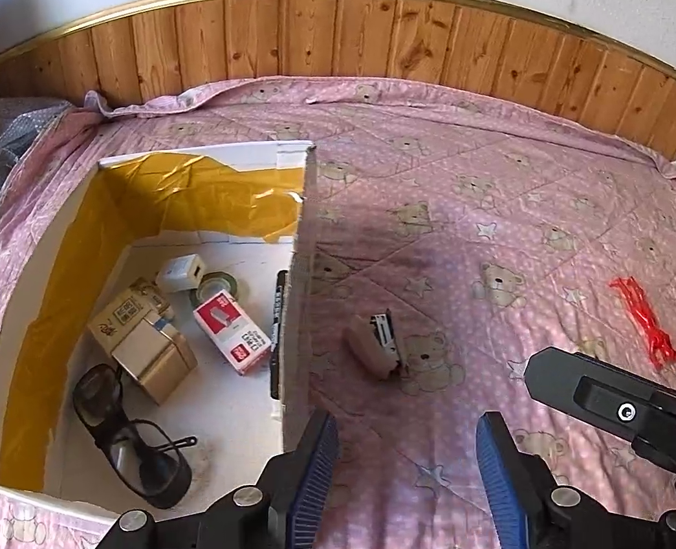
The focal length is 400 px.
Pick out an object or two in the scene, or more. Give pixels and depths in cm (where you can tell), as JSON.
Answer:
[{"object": "bed", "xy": [568, 216], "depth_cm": 47.7}, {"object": "box", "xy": [296, 293]}]

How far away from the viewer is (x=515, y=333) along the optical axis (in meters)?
0.348

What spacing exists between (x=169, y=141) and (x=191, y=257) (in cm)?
29.6

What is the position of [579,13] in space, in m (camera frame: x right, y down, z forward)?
(0.376, -0.464, 0.477)

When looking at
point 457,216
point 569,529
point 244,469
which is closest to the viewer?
point 569,529

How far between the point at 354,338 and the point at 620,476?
0.866 ft

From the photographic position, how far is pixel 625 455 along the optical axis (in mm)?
254

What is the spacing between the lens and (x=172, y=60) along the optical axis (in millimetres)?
599

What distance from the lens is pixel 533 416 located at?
0.289 metres

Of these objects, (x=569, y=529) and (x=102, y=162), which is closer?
(x=569, y=529)

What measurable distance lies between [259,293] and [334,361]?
0.104 m

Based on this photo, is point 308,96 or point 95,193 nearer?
point 95,193

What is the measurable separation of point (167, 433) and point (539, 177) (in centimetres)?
58.0

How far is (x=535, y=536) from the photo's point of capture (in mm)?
58

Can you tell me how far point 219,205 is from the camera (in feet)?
1.275

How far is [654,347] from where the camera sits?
325 millimetres

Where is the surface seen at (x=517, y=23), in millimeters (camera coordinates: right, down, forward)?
(269, -426, 513)

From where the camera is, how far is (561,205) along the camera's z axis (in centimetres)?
49.5
